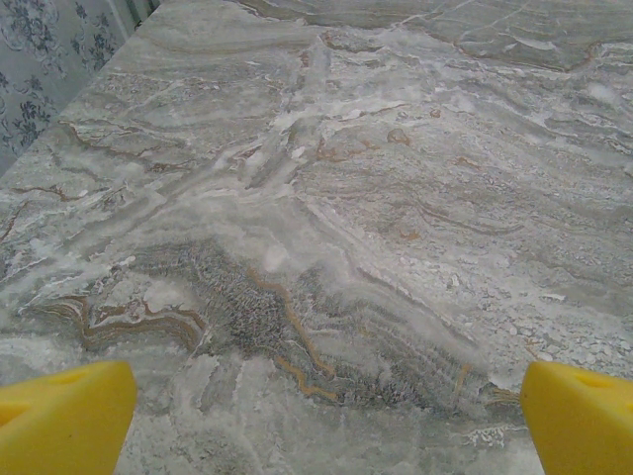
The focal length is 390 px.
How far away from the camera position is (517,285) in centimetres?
17.0

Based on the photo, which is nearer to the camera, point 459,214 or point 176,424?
point 176,424

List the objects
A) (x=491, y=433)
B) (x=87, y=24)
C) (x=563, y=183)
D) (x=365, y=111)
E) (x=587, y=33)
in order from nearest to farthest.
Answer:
(x=491, y=433)
(x=563, y=183)
(x=365, y=111)
(x=587, y=33)
(x=87, y=24)

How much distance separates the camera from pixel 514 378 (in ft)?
0.479

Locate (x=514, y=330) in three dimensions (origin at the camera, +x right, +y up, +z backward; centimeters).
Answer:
(7.9, -3.8, -15.8)

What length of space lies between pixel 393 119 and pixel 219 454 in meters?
0.204

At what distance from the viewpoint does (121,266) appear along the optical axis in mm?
188

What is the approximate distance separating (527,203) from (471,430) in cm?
11.8

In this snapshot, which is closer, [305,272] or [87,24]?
[305,272]

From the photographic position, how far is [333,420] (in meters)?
0.141

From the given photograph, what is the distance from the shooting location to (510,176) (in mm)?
210

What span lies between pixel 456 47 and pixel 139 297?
11.02 inches

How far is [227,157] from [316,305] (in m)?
0.113

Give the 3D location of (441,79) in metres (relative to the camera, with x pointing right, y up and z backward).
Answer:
(0.084, 0.111, -0.269)

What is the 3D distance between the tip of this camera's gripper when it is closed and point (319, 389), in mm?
59

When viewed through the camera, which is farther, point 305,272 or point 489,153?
point 489,153

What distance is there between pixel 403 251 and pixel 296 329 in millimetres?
62

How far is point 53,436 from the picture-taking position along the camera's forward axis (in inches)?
2.68

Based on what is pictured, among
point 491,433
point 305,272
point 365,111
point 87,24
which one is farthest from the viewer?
point 87,24

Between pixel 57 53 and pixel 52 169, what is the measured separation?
0.549ft

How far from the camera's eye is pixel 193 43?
32.3cm

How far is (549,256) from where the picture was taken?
0.178 meters

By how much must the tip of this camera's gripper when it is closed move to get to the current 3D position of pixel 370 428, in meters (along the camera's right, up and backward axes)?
(0.016, -0.033, -0.045)

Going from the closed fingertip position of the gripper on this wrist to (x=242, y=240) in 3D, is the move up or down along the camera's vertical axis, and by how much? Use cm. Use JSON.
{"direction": "up", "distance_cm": 3.4}

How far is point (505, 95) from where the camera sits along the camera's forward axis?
25.4 cm

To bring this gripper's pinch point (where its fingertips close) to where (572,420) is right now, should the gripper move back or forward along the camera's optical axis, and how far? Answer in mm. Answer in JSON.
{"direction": "back", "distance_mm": 18}

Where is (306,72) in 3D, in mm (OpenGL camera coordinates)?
(-11, 121, -284)
